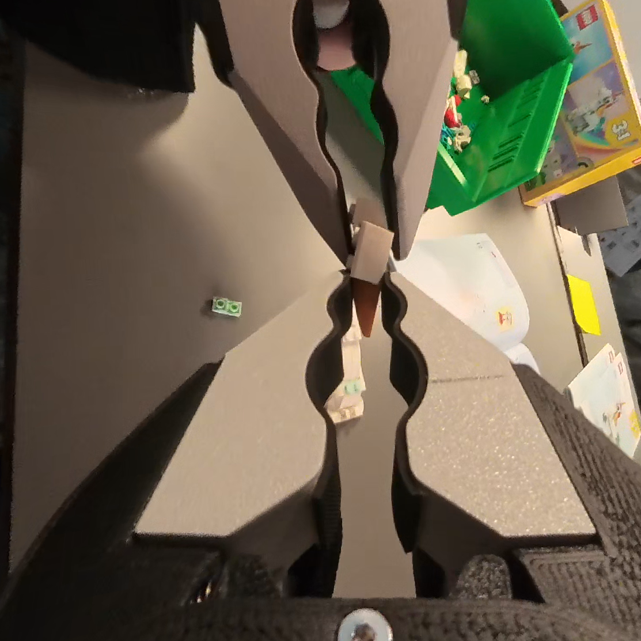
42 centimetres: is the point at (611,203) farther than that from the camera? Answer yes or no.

yes

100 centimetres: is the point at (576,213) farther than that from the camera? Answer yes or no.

no

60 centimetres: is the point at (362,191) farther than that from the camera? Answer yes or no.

no

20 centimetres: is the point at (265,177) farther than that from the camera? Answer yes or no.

yes

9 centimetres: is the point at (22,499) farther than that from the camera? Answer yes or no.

yes

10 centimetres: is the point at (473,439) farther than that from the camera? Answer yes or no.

no

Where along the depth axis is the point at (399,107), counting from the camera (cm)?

13.0 centimetres

